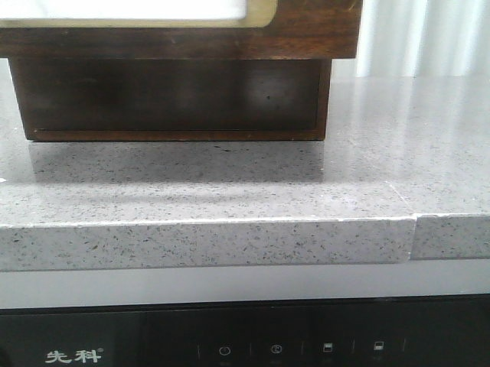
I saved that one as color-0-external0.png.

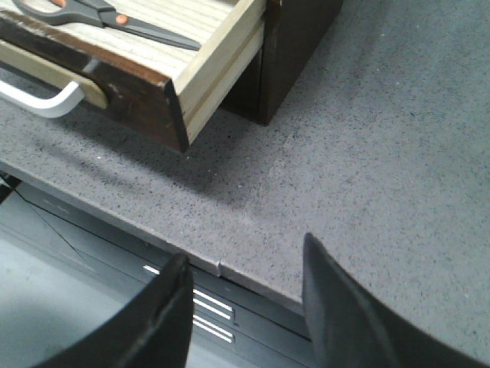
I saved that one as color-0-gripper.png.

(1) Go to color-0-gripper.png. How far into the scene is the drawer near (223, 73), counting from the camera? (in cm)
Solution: ~29.5 centimeters
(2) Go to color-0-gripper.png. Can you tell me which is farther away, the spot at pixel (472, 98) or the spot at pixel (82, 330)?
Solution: The spot at pixel (82, 330)
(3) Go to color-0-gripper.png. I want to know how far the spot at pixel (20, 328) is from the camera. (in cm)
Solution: ~111.4 centimeters
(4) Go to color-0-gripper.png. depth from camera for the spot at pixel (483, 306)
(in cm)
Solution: ~34.2 centimeters
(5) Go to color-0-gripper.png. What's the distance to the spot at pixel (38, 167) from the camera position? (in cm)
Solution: ~41.2 centimeters
